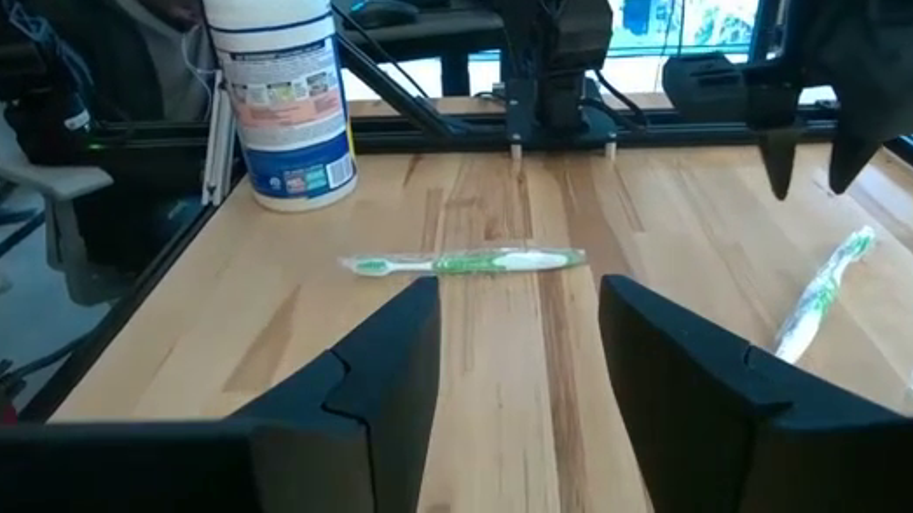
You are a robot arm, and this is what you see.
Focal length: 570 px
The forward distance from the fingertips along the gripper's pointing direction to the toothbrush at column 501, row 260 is 324 mm.
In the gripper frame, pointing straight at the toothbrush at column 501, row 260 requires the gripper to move down.
